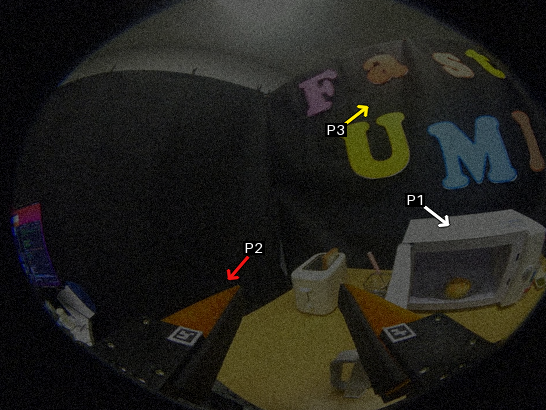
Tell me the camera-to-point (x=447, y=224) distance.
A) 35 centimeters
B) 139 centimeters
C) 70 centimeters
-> A)
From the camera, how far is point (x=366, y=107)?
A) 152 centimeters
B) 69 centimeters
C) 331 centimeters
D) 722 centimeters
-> B)
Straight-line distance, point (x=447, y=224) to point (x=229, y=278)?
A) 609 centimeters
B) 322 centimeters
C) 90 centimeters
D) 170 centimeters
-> C)
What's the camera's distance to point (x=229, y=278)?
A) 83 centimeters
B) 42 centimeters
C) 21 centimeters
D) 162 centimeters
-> A)
